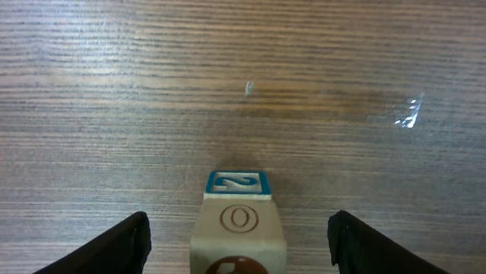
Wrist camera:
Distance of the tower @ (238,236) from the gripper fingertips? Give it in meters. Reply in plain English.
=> The gap between the jaw tips and the tower @ (238,236) is about 0.018m.
